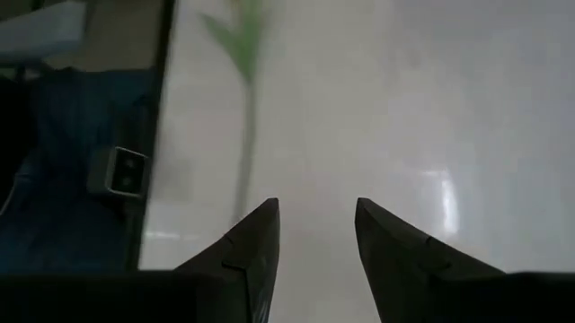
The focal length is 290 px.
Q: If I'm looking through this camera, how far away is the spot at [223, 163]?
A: approx. 299 millimeters
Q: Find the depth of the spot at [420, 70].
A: approx. 276 millimeters
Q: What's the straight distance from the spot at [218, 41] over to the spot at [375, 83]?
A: approx. 187 millimeters
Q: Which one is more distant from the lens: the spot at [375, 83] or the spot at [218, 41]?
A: the spot at [218, 41]
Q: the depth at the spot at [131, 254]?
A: approx. 299 millimeters
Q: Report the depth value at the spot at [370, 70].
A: approx. 287 millimeters
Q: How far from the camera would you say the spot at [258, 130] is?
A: approx. 298 millimeters
